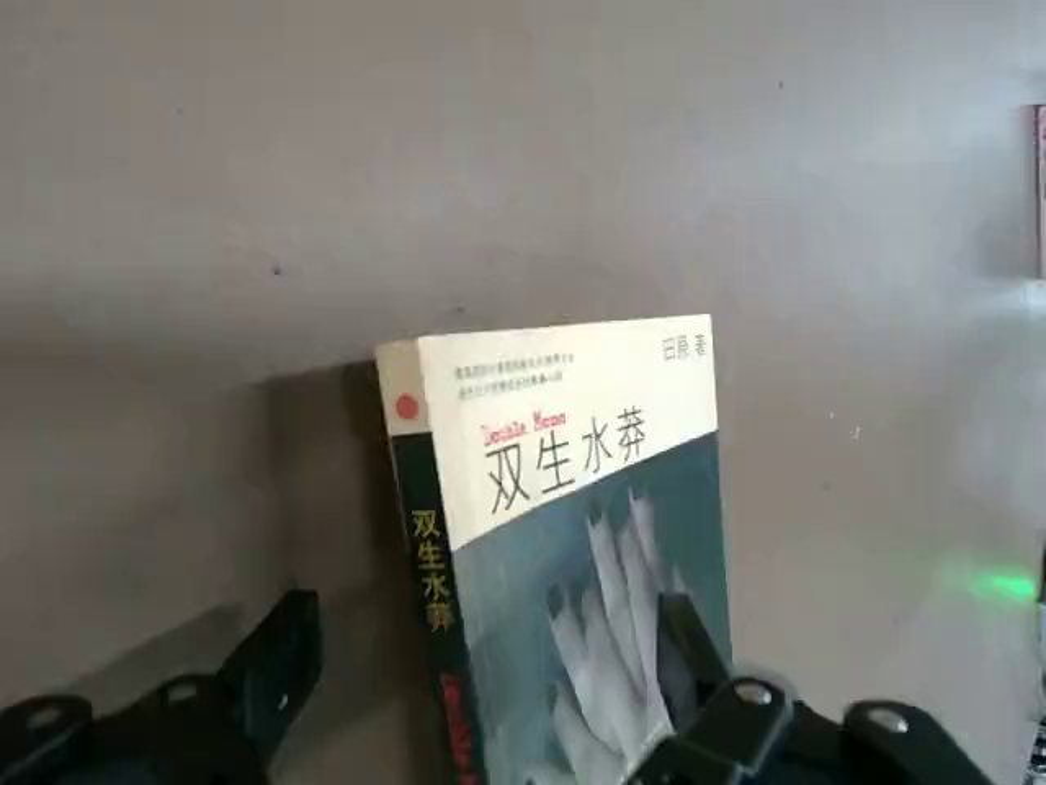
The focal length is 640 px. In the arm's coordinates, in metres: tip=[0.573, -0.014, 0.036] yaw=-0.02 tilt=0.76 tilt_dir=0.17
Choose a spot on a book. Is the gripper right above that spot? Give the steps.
Book: pixel (564, 491)
Going straight down, the gripper lands at: (491, 607)
Gap right in the image ≈ 0.036 m
Gap up in the image ≈ 0.025 m
Image right, in the arm's axes = (cos(yaw), sin(yaw)) = (cos(-0.02), sin(-0.02)) = (1.000, -0.020)
Image up, in the arm's axes = (-sin(yaw), cos(yaw)) = (0.020, 1.000)
Move = gap right * image right + gap up * image up = 0.036 * (1.000, -0.020) + 0.025 * (0.020, 1.000) = (0.036, 0.024) m
Goal = tip + move = (0.573, -0.014) + (0.036, 0.024) = (0.609, 0.010) m
Length of the move = sqrt(0.036^2 + 0.024^2) = 0.043 m
Lined up (within 0.02 m)? 0.043 >= 0.02, so no
